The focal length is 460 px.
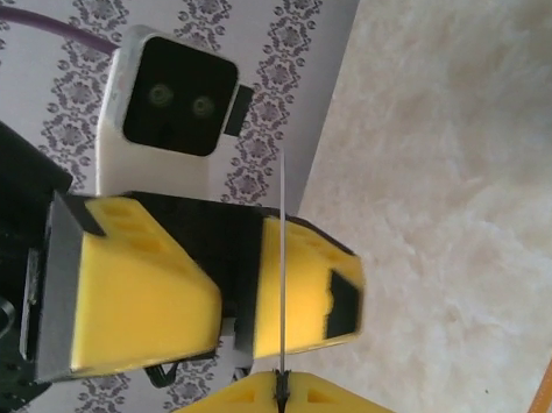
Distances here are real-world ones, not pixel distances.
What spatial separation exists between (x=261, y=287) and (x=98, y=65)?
1.846 ft

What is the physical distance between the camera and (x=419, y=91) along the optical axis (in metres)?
0.47

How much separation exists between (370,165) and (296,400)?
0.46 m

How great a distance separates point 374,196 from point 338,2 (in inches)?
15.32

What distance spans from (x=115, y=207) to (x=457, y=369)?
0.924 feet

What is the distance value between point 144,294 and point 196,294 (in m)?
0.01

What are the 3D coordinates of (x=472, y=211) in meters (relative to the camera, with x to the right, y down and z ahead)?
(0.152, 0.004, 0.353)

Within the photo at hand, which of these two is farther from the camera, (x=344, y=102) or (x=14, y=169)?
(x=344, y=102)

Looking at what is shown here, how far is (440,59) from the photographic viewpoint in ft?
1.46

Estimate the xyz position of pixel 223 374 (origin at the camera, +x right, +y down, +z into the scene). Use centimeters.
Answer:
(-8.9, 28.3, 76.3)

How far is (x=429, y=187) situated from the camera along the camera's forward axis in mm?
410

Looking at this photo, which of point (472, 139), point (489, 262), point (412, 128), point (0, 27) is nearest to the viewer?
point (489, 262)

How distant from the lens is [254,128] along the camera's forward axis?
0.72m

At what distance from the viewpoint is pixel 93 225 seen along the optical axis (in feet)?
0.40

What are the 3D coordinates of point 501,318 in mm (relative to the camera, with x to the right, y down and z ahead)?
(151, 75, 301)

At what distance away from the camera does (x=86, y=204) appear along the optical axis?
13.7 centimetres

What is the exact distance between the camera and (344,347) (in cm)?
47.2

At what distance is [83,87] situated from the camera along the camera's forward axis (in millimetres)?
639

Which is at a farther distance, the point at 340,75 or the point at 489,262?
the point at 340,75

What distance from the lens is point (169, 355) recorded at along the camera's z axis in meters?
0.11

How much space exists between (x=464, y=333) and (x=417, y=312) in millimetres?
57

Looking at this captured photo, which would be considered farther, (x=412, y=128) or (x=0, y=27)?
(x=0, y=27)

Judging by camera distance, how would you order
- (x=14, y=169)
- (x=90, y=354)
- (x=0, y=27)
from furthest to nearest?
(x=0, y=27) > (x=14, y=169) > (x=90, y=354)
